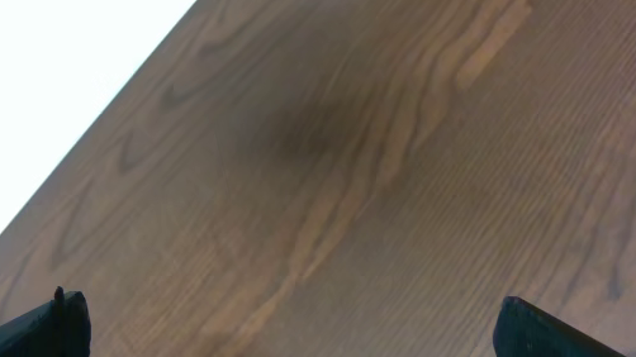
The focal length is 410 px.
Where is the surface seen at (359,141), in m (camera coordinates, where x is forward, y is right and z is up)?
(0.394, 0.038, 0.035)

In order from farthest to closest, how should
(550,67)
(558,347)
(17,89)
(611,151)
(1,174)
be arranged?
(1,174), (17,89), (550,67), (611,151), (558,347)

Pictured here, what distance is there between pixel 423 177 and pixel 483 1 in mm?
183

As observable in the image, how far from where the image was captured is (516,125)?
1.164 ft

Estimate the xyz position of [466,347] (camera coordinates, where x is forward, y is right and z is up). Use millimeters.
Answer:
(316, 111, -127)

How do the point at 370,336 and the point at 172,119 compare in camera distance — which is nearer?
the point at 370,336

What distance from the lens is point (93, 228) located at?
0.460m

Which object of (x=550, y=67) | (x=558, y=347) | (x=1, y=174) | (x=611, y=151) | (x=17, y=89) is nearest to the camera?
(x=558, y=347)

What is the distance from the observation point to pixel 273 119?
43.0cm

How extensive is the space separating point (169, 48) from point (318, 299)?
14.32 inches

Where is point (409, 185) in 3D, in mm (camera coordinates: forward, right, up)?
(366, 80, -6)

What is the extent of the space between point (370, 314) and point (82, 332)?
281 millimetres

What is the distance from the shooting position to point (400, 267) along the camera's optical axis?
0.347m

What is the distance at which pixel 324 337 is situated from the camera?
0.348m

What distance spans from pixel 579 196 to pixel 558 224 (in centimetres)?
2.7

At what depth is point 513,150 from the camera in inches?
13.77

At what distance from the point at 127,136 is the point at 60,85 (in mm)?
92

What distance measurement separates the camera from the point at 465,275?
33.2 cm

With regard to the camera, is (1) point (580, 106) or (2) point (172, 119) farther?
(2) point (172, 119)

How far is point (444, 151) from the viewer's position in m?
0.367

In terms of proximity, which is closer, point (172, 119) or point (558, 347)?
point (558, 347)

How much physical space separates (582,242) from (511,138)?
0.095m

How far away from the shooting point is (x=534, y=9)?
382mm
